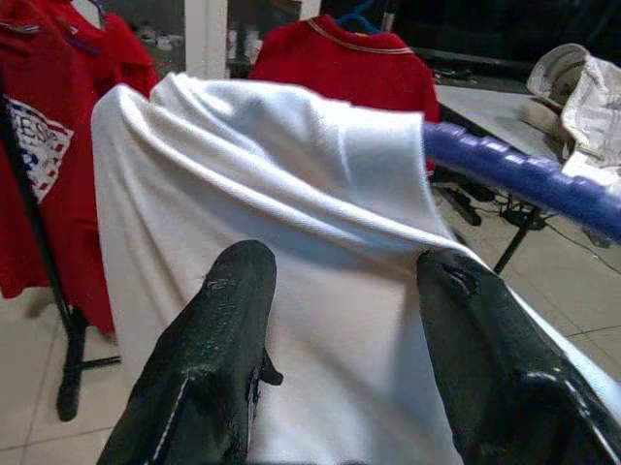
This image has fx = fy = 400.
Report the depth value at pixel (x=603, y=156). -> 0.652 m
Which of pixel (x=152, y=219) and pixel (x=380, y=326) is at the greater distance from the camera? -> pixel (x=152, y=219)
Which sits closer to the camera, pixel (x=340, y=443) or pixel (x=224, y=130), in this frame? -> pixel (x=340, y=443)
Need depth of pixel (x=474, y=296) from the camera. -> 0.073 m
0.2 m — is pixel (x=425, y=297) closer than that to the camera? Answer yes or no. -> yes
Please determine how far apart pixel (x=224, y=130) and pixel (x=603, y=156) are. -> 0.742 m
